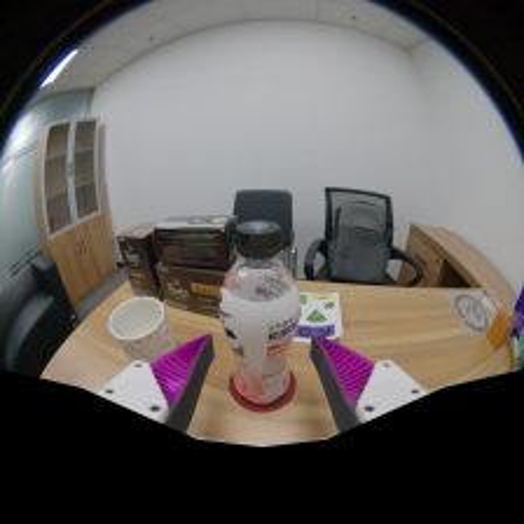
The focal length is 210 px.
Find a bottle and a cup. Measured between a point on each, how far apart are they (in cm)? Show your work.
Bottle: pixel (258, 295), depth ≈ 13.4 cm
Cup: pixel (143, 314), depth ≈ 27.0 cm
Difference across the image ≈ 19.0 cm
Depth difference = 27.0 - 13.4 = 13.6 cm
Straight-line distance = √(difference across the image² + depth difference²) = √(19.0² + 13.6²) = 23.4 cm
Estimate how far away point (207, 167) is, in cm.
146.0
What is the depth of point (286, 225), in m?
1.23
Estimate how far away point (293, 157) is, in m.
1.33
